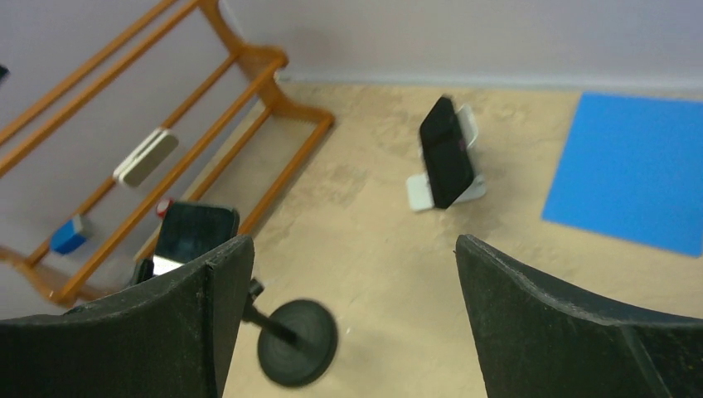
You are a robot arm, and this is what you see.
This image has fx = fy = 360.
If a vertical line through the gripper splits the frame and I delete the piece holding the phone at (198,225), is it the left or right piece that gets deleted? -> left
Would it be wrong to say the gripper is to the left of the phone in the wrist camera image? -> yes
